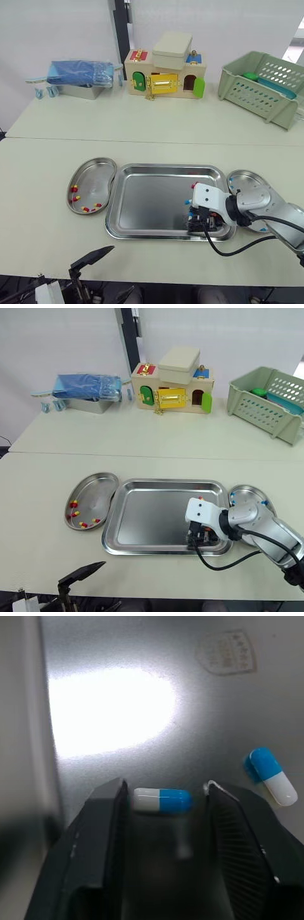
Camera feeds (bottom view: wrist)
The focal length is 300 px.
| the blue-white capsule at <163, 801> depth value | 3.9 inches. |
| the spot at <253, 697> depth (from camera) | 4.4 inches. |
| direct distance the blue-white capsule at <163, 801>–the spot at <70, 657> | 2.6 inches. |
